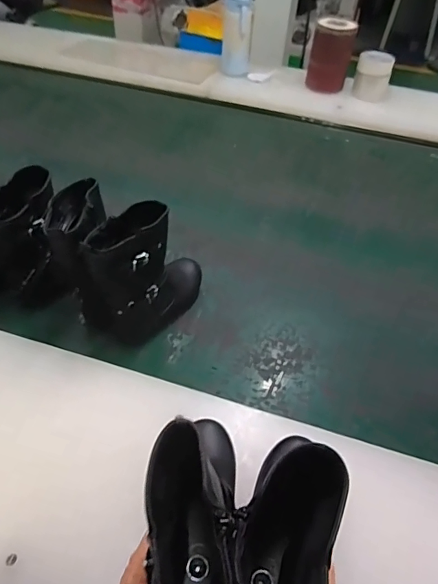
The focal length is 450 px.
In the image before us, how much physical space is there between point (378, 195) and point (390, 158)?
162 millimetres

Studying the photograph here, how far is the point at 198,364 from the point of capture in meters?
0.600

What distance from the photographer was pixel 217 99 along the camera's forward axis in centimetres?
117.6

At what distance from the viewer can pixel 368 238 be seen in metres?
0.825

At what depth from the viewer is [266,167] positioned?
0.972 m

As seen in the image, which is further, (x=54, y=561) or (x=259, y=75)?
(x=259, y=75)

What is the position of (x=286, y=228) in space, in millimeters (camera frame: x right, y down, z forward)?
(128, -119, 838)

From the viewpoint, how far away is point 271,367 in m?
0.603

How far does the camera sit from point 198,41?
4.326 feet

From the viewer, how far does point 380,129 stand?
1.120 meters

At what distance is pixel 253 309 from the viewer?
67.7 cm

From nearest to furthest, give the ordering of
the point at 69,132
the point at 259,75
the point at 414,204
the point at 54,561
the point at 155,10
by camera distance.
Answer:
the point at 54,561
the point at 414,204
the point at 69,132
the point at 259,75
the point at 155,10

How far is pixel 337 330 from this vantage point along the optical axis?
660mm

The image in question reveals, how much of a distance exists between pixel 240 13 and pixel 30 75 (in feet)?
2.098

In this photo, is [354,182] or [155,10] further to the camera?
[155,10]

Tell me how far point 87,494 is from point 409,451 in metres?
0.362

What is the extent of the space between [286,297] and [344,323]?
0.097 m

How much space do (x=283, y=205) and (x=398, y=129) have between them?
46.6 centimetres

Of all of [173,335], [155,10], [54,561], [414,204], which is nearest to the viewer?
[54,561]

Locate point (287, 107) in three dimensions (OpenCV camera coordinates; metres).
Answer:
(0.174, -0.468, 1.132)

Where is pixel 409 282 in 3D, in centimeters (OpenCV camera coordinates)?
(32.5, -1.5, 75.7)

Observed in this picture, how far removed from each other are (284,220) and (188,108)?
52.0cm

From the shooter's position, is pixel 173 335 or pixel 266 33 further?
pixel 266 33
